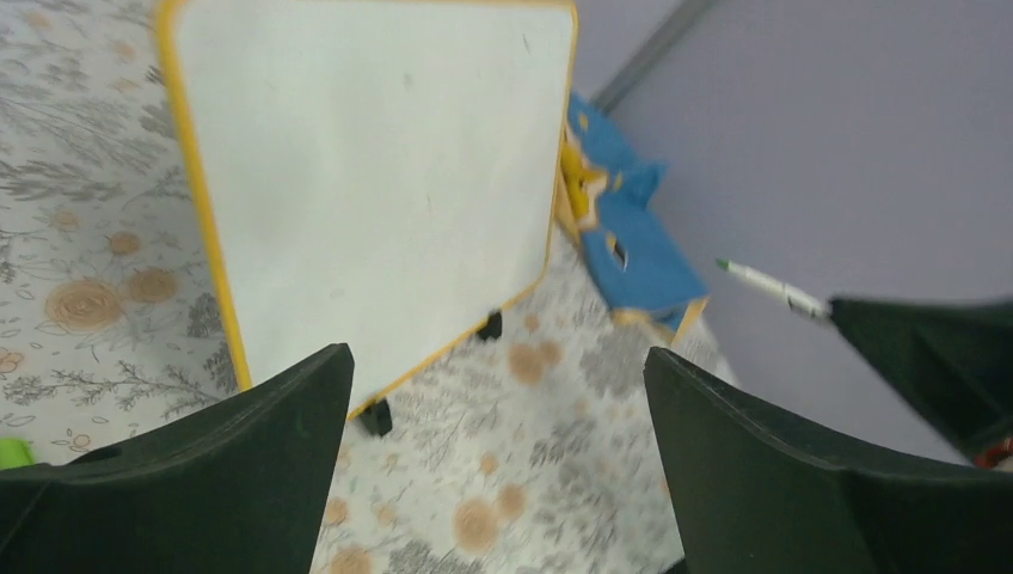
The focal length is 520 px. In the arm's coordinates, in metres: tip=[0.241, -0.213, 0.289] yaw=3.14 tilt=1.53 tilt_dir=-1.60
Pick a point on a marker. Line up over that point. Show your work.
Marker: pixel (803, 304)
Spot straight below the gripper: (277, 536)
Gap right in the image ≈ 0.177 m
Gap up in the image ≈ 0.079 m
Image right, in the arm's axes = (cos(yaw), sin(yaw)) = (cos(3.14), sin(3.14)) = (-1.000, 0.002)
Image up, in the arm's axes = (-sin(yaw), cos(yaw)) = (-0.002, -1.000)
Move = gap right × image right + gap up × image up = 0.177 × (-1.000, 0.002) + 0.079 × (-0.002, -1.000) = (-0.177, -0.079) m
Target = tip + move = (0.241, -0.213) + (-0.177, -0.079) = (0.064, -0.292) m
Length of the move = √((-0.177)² + (-0.079)²) = 0.194 m
Lined up to begin with (within 0.02 m)? 0.194 ≥ 0.02, so no
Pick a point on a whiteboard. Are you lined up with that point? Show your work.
Whiteboard: pixel (370, 110)
Spot straight below the gripper: (277, 536)
Gap right in the image ≈ -0.042 m (as if seen from straight overhead; perspective puts the point's pixel right of the landing spot)
Gap up in the image ≈ 0.188 m
Image right, in the arm's axes = (cos(yaw), sin(yaw)) = (cos(3.14), sin(3.14)) = (-1.000, 0.002)
Image up, in the arm's axes = (-sin(yaw), cos(yaw)) = (-0.002, -1.000)
Move = gap right × image right + gap up × image up = -0.042 × (-1.000, 0.002) + 0.188 × (-0.002, -1.000) = (0.042, -0.188) m
Target = tip + move = (0.241, -0.213) + (0.042, -0.188) = (0.283, -0.401) m
Length of the move = √(0.042² + (-0.188)²) = 0.193 m
Lined up (within 0.02 m)? 0.193 ≥ 0.02, so no
